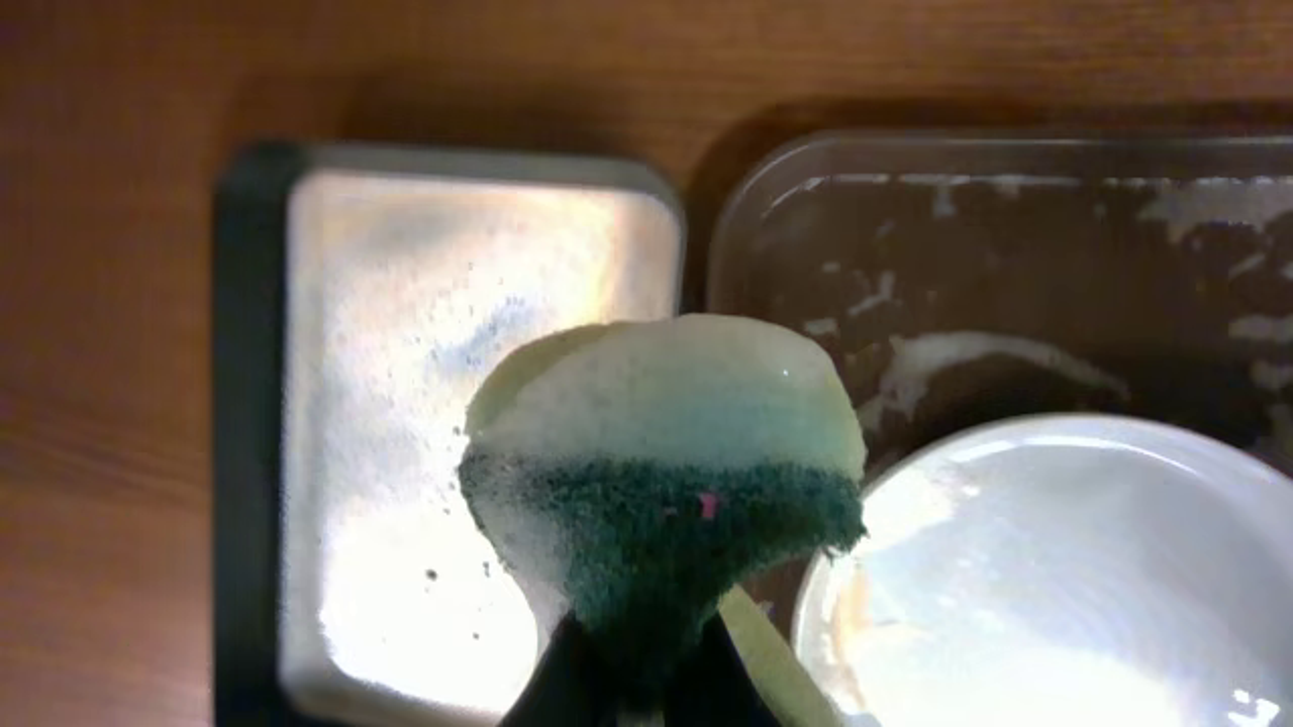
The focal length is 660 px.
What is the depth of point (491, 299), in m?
0.275
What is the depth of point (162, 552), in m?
0.331
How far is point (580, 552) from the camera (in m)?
0.074
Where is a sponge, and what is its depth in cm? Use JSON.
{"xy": [661, 465], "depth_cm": 7.4}
